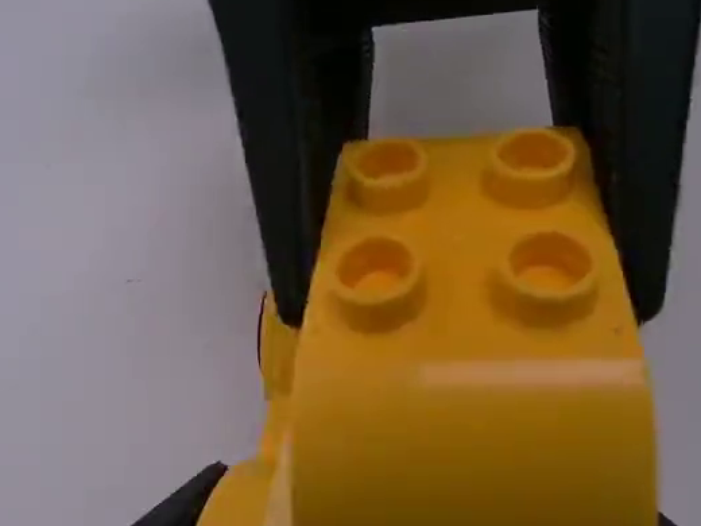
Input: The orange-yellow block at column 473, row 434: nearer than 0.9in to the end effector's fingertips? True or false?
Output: False
